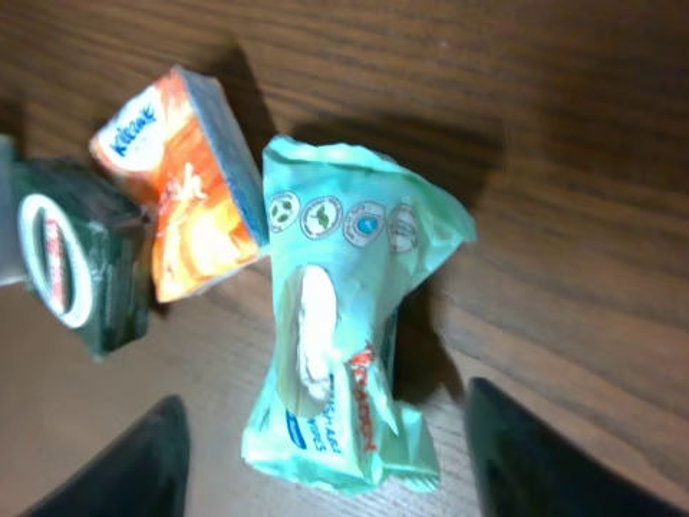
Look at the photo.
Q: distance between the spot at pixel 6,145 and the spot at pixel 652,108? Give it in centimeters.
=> 27 centimeters.
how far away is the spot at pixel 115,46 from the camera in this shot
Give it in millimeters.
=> 198 millimeters.
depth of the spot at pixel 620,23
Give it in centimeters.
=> 14 centimeters.
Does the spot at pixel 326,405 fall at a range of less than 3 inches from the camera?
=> No.
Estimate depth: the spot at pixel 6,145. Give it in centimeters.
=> 22 centimeters.
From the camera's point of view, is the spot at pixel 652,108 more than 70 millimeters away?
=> Yes.
